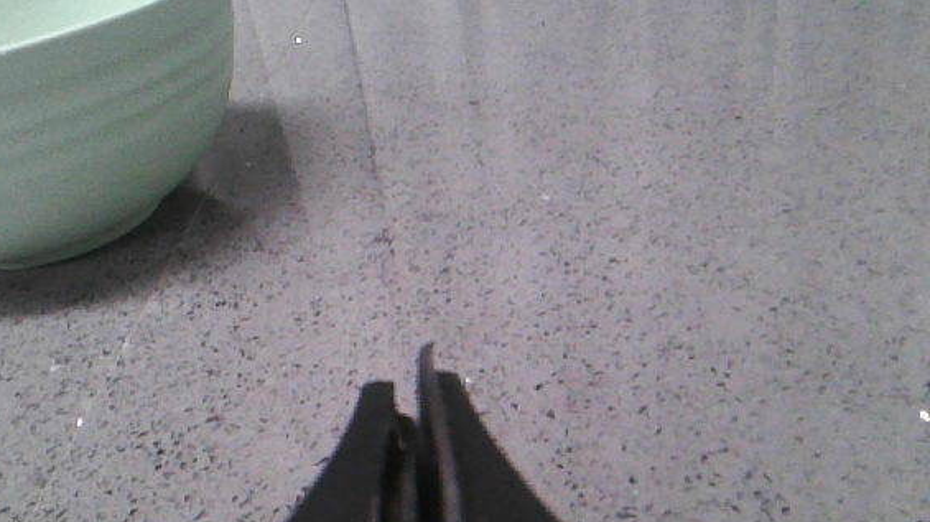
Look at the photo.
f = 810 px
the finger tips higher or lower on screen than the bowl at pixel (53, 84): Lower
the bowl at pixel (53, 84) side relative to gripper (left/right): Left
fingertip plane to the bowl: 15.5 centimeters
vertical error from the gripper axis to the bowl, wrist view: 2.0 centimeters up
